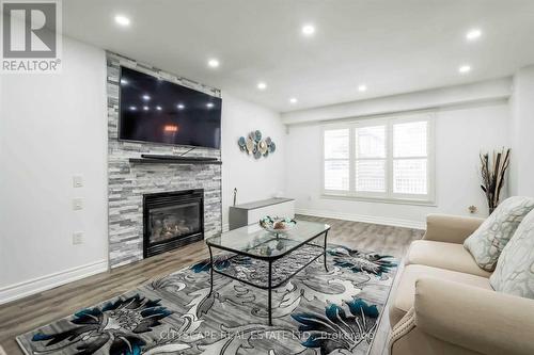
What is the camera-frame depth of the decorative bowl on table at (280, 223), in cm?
259.0
